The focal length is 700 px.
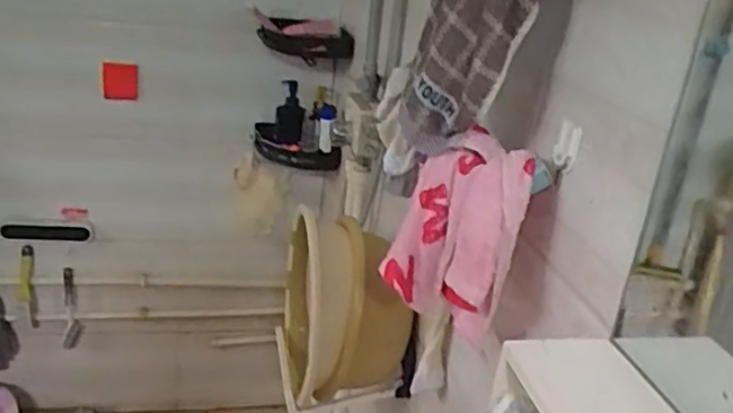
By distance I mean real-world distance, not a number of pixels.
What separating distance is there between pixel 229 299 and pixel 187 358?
0.24 metres

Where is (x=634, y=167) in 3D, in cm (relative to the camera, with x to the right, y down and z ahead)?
(21.7, -3.2, 56.4)

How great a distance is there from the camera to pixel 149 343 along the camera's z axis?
206.2 cm

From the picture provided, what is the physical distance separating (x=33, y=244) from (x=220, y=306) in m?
0.53

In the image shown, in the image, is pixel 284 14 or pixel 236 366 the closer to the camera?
pixel 284 14

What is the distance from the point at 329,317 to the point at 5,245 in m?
1.09

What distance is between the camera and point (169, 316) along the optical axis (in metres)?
2.01

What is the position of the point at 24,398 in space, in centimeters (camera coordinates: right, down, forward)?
(-98.7, 55.4, 200.9)

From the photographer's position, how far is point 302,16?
1752 mm

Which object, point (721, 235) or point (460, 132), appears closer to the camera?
point (460, 132)

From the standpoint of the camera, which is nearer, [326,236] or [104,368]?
[326,236]

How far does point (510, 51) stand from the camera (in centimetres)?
66.6

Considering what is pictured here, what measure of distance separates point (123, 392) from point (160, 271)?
43.8 centimetres

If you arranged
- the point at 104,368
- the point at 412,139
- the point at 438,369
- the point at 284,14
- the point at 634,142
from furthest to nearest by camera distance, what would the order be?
the point at 104,368
the point at 284,14
the point at 438,369
the point at 412,139
the point at 634,142

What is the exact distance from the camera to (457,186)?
27.90 inches

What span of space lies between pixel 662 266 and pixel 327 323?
1.76 metres

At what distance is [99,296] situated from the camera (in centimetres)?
190.3

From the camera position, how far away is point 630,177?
0.57 meters

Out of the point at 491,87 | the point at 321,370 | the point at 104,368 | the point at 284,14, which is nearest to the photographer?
the point at 491,87

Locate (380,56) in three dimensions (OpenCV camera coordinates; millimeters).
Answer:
(28, -296, 1382)

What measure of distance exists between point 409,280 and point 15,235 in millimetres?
1407

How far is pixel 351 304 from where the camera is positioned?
43.72 inches

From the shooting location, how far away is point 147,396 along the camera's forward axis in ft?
6.86
